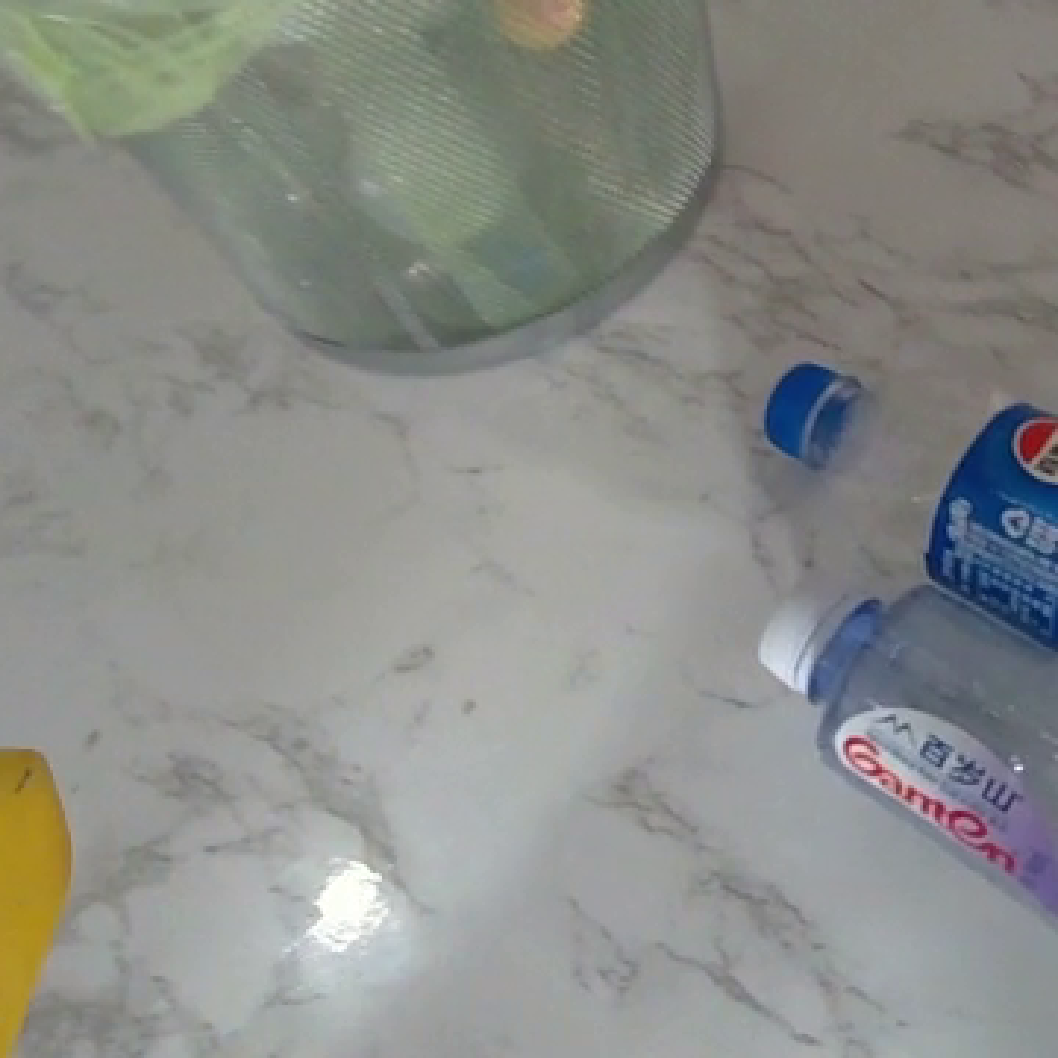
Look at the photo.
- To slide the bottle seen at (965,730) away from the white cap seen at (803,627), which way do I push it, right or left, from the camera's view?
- Right.
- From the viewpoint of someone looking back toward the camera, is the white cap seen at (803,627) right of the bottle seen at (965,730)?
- Yes.
